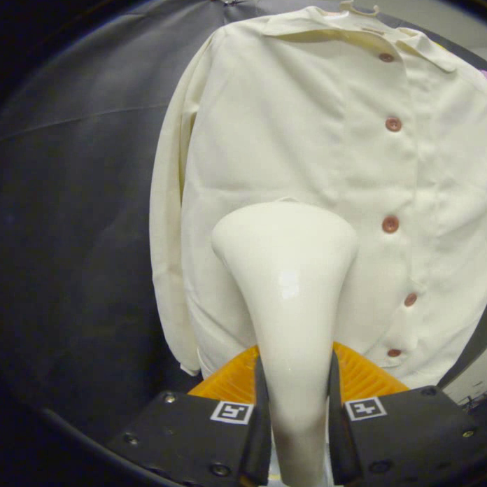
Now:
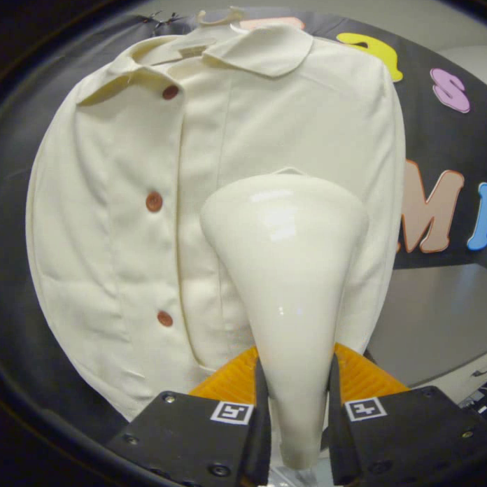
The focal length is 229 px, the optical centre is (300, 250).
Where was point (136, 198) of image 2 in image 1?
[375, 118]
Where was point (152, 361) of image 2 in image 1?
[354, 275]
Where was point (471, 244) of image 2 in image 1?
out of view
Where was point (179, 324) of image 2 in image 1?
[403, 226]
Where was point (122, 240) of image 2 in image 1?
[356, 147]
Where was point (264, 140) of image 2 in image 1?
[456, 108]
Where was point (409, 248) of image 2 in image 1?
hidden
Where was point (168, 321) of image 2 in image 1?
[394, 224]
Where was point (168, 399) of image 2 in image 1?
on the gripper
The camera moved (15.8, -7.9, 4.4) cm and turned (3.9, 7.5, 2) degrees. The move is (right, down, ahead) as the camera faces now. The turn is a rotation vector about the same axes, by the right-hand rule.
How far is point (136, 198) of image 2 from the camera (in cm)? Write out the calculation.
Match in image 1: (375, 118)
Lens distortion: too large to triangulate
Depth by eye: about 13.2 cm
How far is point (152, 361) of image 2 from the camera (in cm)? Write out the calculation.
Match in image 1: (354, 275)
Lens distortion: too large to triangulate
Depth by eye: about 15.4 cm
